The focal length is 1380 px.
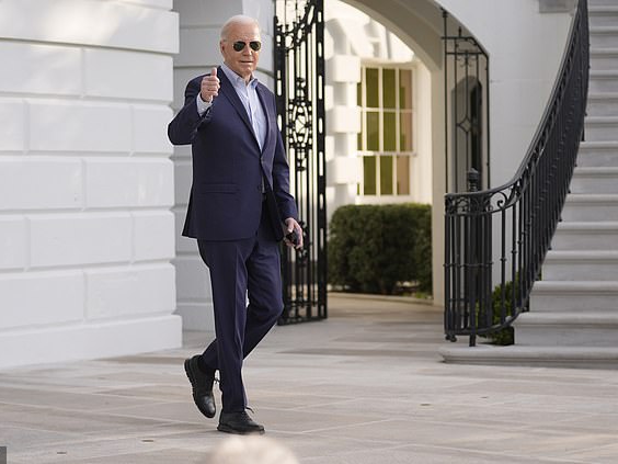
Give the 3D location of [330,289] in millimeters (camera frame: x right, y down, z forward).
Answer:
(295, 786, 18985)

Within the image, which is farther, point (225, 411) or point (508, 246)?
point (508, 246)

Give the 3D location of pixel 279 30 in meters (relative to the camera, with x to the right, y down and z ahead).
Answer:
(-0.27, -1.86, 12.67)

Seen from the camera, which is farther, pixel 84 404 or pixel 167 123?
pixel 167 123

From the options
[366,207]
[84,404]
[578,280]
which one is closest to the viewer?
[84,404]

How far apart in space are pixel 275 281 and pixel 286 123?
6.76 meters

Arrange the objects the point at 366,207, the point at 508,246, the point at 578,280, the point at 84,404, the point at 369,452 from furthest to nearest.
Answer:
1. the point at 366,207
2. the point at 508,246
3. the point at 578,280
4. the point at 84,404
5. the point at 369,452

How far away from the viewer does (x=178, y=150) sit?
1205 cm

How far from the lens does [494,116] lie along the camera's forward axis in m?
13.3

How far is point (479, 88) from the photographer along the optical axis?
14.0 meters

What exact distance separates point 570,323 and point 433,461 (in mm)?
4095

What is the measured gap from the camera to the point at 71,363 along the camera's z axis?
9.51m

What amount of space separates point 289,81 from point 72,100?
153 inches

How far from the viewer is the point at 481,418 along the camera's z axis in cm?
668

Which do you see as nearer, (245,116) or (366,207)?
(245,116)

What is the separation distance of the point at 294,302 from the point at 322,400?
5.83m

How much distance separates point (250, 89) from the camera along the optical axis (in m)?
6.33

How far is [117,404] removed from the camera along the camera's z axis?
733 cm

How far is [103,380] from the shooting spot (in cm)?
849

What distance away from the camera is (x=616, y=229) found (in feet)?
34.0

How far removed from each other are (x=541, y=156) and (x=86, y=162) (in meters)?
3.33

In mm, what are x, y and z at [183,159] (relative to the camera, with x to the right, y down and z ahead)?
(-1098, -633, 12038)

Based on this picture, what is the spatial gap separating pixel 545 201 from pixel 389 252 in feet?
26.3
